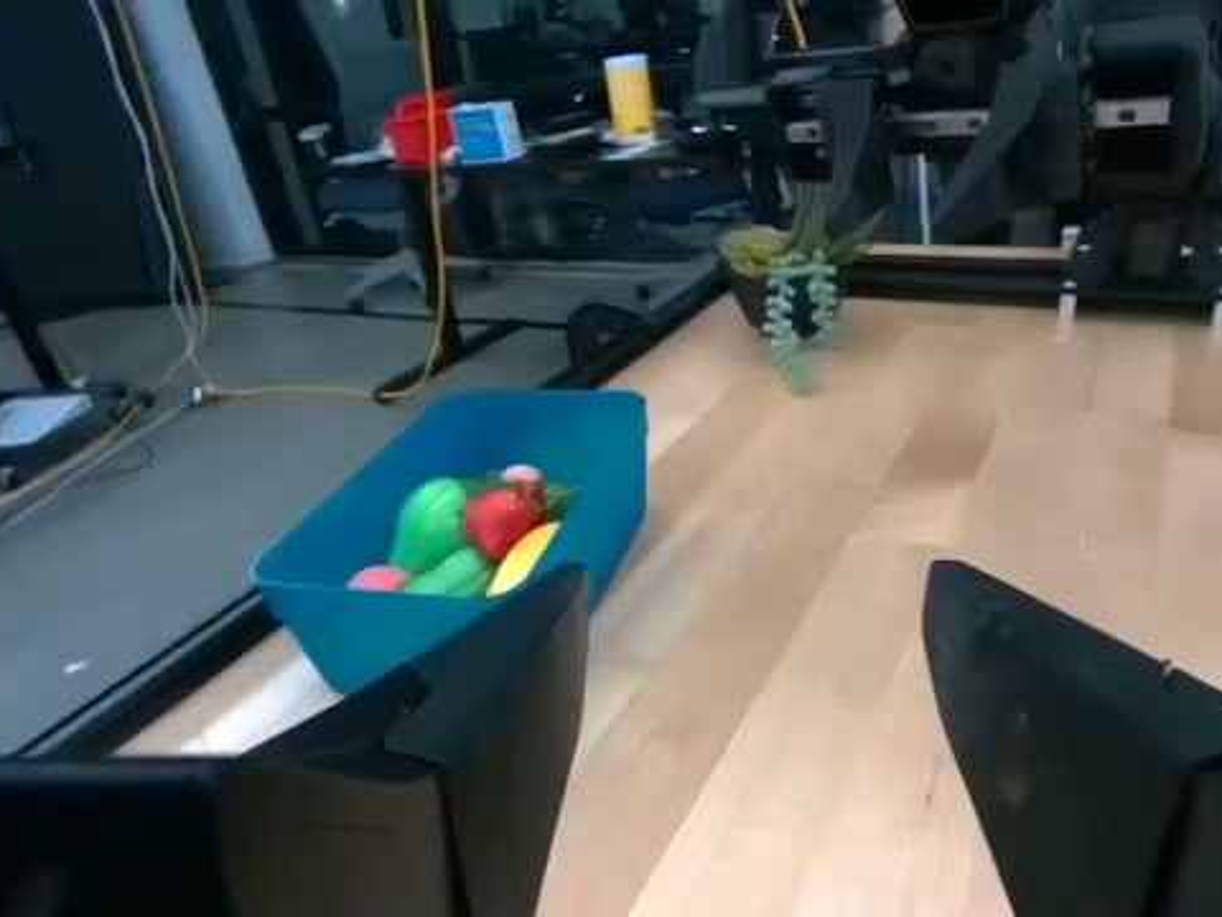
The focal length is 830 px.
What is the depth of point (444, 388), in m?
2.876
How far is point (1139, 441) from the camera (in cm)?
47.2
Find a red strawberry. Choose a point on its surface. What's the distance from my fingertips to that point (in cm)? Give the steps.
Where the fingertips would meet: pixel (753, 610), depth ≈ 11.0 cm
Red strawberry: pixel (502, 518), depth ≈ 39.0 cm
Ahead = object depth − fingertip depth = 39.0 − 11.0 = 28.0 cm
Right of the fingertips ≈ -9.3 cm
Down from the fingertips ≈ 0.5 cm
Distance = √(ahead² + right² + down²) = √(28.0² + (-9.3)² + 0.5²) = 29.5 cm
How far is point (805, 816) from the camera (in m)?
0.281
